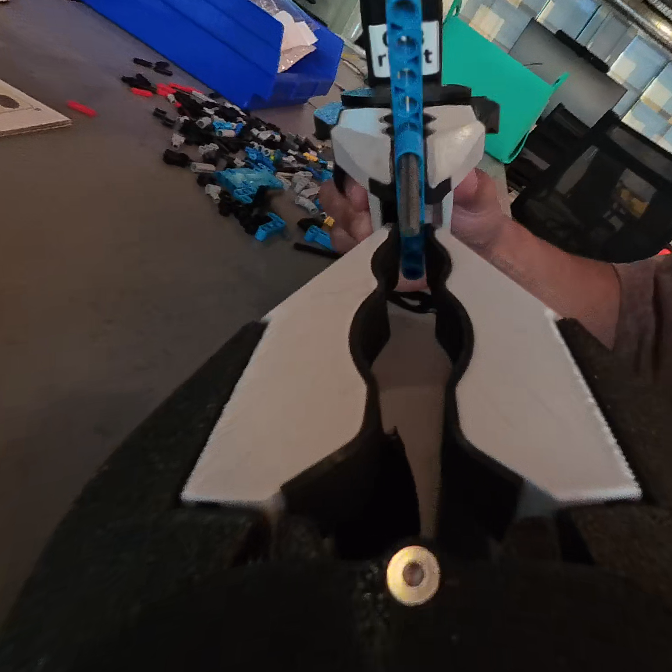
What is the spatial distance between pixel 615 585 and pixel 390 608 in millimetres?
24

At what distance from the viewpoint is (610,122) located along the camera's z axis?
4.263 feet

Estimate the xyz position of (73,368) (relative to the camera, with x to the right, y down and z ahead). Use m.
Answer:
(-0.098, 0.010, 0.207)

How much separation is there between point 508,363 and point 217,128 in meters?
0.421

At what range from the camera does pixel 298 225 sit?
380 millimetres

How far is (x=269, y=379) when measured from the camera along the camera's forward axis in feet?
0.282

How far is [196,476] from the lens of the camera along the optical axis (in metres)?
0.074

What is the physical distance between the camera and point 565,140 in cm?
282.5

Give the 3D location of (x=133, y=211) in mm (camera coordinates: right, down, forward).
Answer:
(-115, -76, 294)

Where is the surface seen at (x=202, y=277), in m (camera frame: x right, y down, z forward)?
(-0.072, -0.036, 0.281)

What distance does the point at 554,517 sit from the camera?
6.2cm

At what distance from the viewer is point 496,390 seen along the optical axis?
77 mm

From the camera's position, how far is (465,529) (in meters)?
0.218

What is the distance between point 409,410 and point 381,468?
2.06 inches

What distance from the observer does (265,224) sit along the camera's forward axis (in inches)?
13.58

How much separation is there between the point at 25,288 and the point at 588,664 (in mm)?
238
